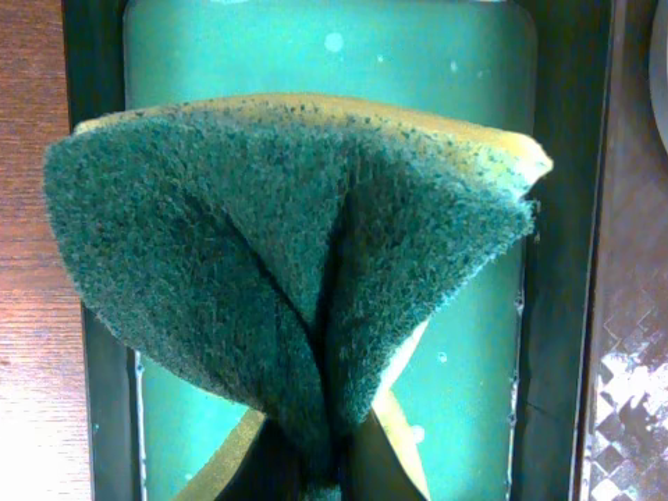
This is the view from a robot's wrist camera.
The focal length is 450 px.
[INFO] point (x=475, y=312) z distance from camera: 21.0 centimeters
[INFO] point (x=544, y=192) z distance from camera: 19.5 centimeters
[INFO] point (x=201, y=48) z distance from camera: 18.4 centimeters
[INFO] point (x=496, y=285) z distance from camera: 20.8 centimeters
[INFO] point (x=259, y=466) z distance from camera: 6.2 centimeters
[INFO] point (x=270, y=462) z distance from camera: 6.3 centimeters
